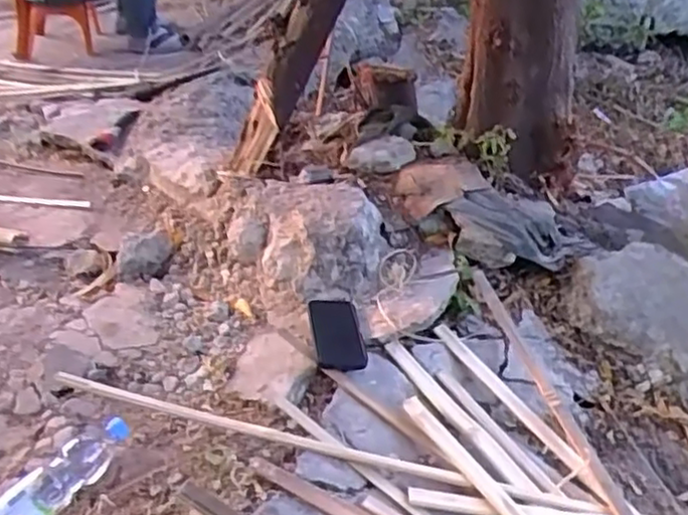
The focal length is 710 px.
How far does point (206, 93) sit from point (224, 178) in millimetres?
684

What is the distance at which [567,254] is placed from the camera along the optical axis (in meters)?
1.340

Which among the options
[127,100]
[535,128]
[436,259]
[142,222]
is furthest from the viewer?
[127,100]

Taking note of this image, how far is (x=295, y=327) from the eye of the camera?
3.986 ft

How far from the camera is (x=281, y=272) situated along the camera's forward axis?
4.321ft

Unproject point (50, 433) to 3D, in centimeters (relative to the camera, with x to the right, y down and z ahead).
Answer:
(-45.6, 27.3, 110.2)

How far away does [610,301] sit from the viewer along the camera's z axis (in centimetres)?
121.4

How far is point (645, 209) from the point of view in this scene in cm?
218.9

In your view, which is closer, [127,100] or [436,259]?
[436,259]

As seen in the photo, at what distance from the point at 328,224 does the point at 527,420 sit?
1.571ft

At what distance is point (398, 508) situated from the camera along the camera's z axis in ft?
3.087

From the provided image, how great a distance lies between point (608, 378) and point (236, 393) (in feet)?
2.038

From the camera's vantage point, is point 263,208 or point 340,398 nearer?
point 340,398

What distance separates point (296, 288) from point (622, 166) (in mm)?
1781

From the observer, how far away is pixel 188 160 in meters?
1.689

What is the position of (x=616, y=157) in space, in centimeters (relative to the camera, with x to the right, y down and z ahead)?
(99.8, -36.7, 259.6)

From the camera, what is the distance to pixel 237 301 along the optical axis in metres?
1.302

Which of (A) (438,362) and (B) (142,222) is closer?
(A) (438,362)

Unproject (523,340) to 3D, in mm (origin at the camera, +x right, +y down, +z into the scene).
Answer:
(314, 145, 1236)

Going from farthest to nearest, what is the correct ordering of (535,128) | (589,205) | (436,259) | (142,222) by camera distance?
1. (589,205)
2. (142,222)
3. (535,128)
4. (436,259)

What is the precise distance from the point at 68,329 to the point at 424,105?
5.915 feet

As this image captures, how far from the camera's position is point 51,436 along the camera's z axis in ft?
3.579

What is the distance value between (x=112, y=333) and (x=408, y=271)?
55.9cm
